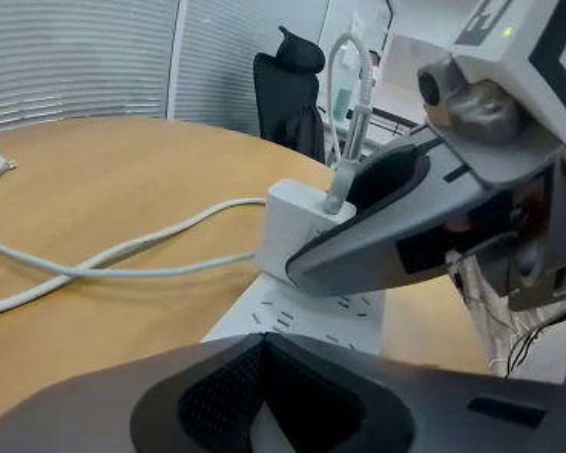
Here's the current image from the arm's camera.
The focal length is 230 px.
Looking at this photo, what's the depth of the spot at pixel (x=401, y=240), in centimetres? 8.5 cm
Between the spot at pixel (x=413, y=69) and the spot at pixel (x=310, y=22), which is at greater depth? the spot at pixel (x=413, y=69)
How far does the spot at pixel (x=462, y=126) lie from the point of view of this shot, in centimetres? 8.3 cm
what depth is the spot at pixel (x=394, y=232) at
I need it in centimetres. 8.5 cm
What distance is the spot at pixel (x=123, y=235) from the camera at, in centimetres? 18.1 cm
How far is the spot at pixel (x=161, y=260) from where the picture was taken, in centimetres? 17.2 cm
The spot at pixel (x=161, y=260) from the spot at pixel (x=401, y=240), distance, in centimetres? 16.9 cm
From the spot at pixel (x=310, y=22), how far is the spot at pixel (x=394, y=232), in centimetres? 161.7 cm
